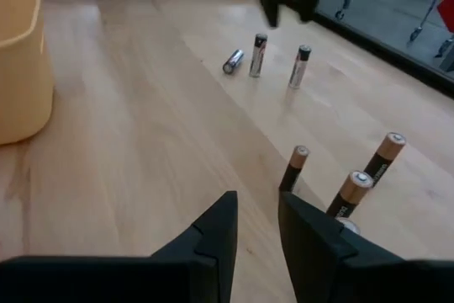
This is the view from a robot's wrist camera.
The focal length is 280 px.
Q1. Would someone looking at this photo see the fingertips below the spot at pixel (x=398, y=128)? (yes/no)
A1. Yes.

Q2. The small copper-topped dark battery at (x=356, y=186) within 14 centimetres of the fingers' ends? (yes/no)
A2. Yes.

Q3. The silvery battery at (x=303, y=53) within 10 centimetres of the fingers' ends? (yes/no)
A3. No.

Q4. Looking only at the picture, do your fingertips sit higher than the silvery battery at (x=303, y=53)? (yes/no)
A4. No.

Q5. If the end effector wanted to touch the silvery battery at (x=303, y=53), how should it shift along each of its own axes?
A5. Right by 6.4 centimetres, up by 5.4 centimetres and forward by 22.1 centimetres.

